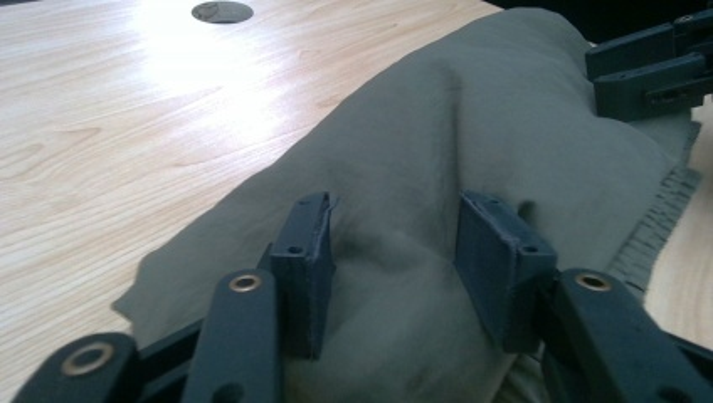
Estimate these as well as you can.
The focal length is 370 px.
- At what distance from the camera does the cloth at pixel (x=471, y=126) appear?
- 15.4 centimeters, roughly.
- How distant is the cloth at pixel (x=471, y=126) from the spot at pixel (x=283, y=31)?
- I'd say 20.5 centimeters.
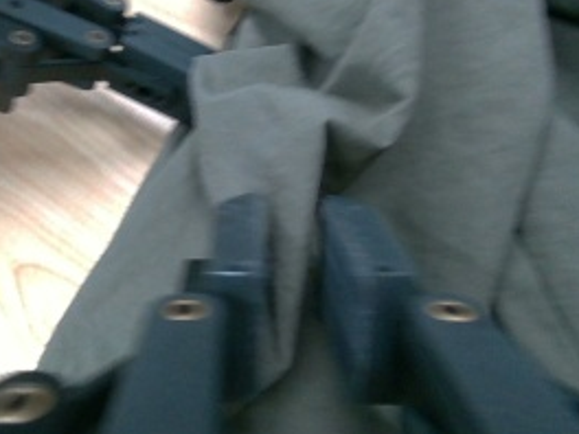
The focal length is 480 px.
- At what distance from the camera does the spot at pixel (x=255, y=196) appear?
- 10.5 centimeters, roughly.
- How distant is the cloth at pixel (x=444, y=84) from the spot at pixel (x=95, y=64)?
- I'd say 10.5 centimeters.
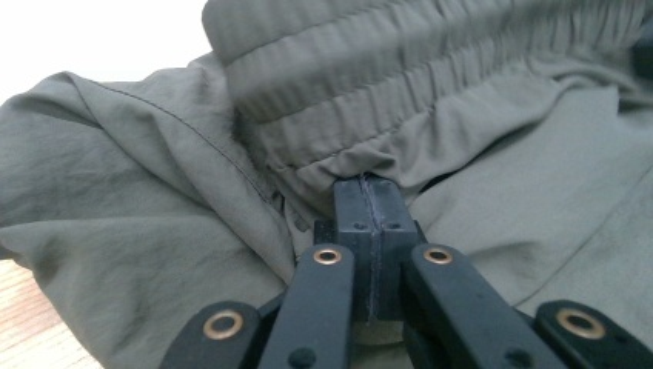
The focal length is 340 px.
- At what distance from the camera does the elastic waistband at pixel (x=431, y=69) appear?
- 10.6 centimeters, roughly.
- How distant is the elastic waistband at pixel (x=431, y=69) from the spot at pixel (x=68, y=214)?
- I'd say 11.2 centimeters.
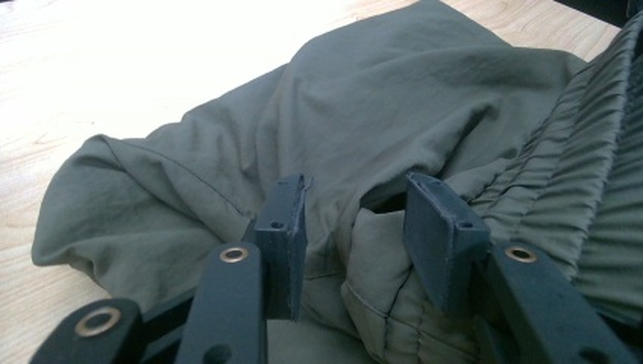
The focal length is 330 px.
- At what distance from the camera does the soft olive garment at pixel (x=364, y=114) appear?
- 17.5 centimeters, roughly.
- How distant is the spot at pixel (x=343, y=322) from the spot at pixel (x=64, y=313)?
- I'd say 11.9 centimeters.
